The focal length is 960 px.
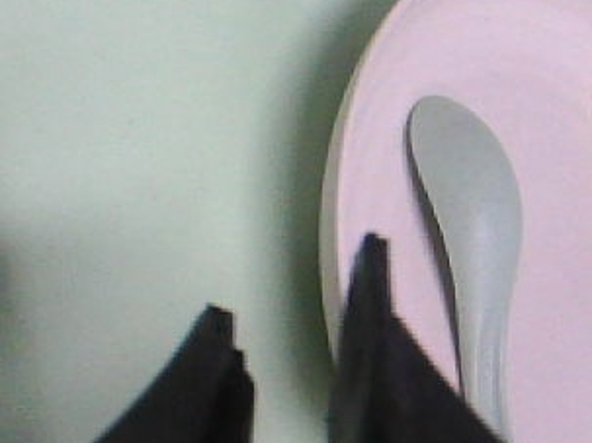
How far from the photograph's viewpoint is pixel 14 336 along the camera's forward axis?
7.93 inches

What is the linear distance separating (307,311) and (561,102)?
0.446ft

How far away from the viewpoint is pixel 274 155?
251 millimetres

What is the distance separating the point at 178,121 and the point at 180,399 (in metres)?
0.15

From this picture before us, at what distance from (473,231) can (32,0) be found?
13.1 cm

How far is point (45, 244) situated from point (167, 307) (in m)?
0.03

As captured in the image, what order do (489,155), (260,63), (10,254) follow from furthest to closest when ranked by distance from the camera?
(489,155), (260,63), (10,254)

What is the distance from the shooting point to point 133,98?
23.0cm

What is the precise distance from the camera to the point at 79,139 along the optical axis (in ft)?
0.72

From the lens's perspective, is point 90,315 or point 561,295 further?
point 561,295

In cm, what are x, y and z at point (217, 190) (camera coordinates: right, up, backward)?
(-1.9, 0.8, -23.8)

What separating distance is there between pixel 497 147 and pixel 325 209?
3.12 inches

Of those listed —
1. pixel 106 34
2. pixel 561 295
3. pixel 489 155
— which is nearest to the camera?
pixel 106 34

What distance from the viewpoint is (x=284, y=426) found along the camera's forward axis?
23.5cm

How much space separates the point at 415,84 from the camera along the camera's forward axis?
276 millimetres

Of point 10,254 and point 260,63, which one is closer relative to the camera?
point 10,254

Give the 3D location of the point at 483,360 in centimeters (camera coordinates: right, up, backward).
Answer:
(5.2, -3.8, -26.5)

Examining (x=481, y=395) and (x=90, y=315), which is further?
(x=481, y=395)

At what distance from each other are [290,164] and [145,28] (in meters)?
0.05

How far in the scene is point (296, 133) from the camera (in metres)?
0.26

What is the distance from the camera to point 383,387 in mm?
100

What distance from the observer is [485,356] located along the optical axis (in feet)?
0.87

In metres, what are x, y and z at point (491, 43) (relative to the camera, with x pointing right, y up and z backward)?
(0.063, 0.057, -0.303)
